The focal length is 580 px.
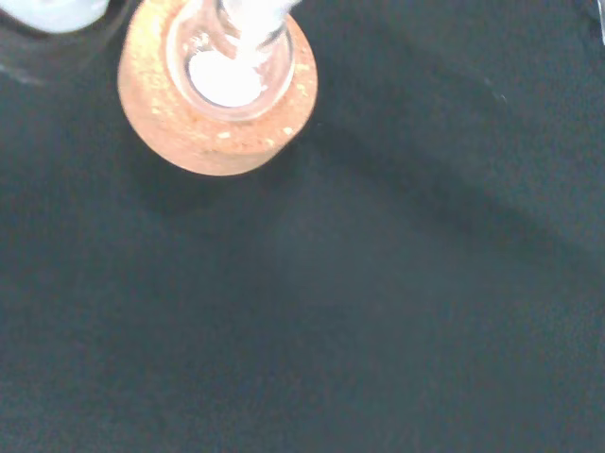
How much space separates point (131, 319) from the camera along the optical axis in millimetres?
224

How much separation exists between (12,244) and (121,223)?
0.039m

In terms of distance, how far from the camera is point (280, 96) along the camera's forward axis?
0.776 ft

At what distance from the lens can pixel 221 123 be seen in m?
0.226

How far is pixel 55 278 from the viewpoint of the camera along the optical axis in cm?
21.6

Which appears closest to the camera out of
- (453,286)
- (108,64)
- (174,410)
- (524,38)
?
(174,410)

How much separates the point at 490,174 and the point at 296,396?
0.162 m

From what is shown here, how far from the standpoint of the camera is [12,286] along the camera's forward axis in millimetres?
210

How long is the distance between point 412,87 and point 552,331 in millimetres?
149

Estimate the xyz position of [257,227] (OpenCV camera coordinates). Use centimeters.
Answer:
(-2.1, 0.0, 25.4)

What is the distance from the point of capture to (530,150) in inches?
13.10

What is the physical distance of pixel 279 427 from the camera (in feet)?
0.778

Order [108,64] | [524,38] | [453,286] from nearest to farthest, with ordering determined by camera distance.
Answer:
[108,64]
[453,286]
[524,38]

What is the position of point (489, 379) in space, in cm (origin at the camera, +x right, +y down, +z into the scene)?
(9.0, 7.5, 28.4)

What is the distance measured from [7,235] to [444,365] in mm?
196

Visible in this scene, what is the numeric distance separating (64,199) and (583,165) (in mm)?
288

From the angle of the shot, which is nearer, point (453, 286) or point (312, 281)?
point (312, 281)

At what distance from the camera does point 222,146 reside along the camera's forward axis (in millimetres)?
225

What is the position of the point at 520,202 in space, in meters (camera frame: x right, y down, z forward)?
(0.119, -0.014, 0.320)

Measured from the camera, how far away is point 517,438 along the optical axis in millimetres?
283

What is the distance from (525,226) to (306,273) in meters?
0.135

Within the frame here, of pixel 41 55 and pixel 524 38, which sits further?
pixel 524 38
